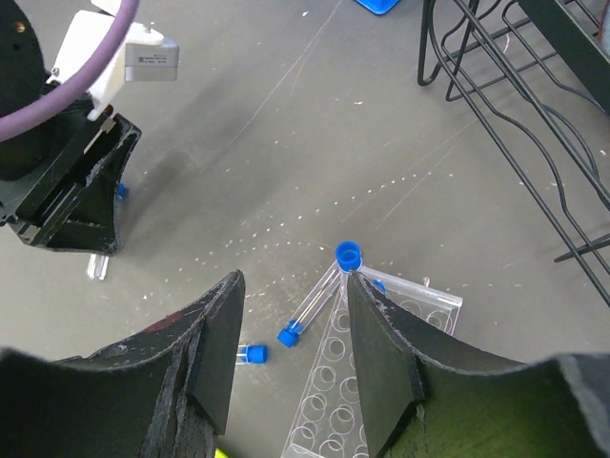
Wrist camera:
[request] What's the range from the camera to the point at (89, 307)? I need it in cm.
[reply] 30.8 cm
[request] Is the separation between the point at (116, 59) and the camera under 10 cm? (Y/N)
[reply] N
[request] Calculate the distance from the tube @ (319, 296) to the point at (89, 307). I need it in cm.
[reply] 19.3 cm
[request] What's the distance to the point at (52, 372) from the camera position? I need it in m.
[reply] 0.038 m
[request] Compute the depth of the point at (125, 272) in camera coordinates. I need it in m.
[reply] 0.311 m
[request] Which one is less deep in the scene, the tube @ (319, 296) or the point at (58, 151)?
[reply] the point at (58, 151)
